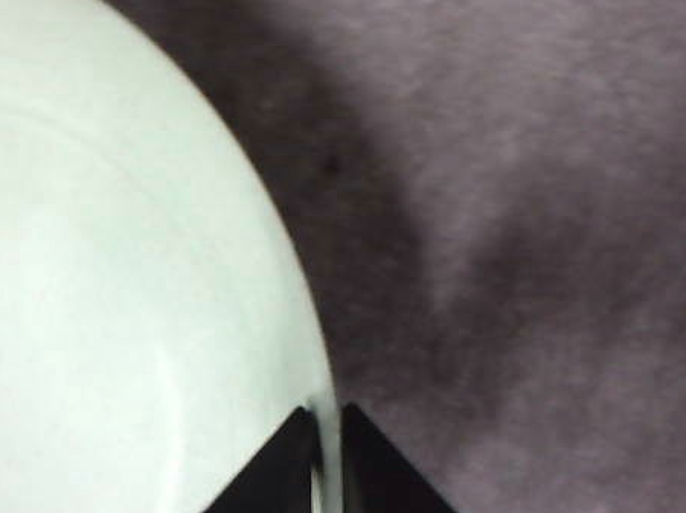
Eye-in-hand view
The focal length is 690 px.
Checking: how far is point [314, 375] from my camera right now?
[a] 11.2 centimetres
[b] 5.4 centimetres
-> a
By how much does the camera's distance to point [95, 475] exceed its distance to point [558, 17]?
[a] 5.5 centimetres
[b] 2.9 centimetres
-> b
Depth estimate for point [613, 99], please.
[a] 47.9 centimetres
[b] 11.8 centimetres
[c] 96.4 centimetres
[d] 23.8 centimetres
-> b
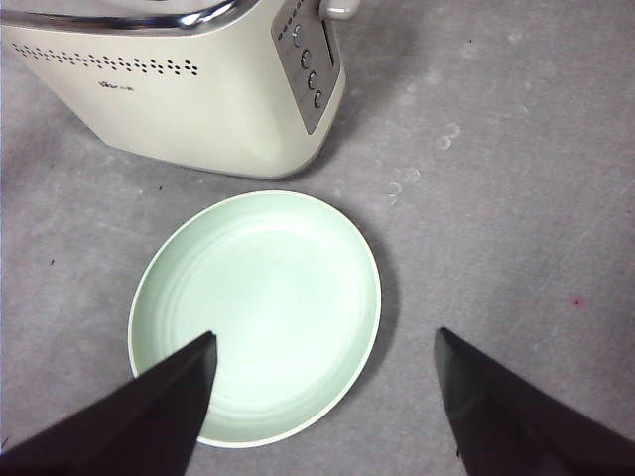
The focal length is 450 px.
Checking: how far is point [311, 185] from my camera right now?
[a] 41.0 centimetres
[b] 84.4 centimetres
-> a
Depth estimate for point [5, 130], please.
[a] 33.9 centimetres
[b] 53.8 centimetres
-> b
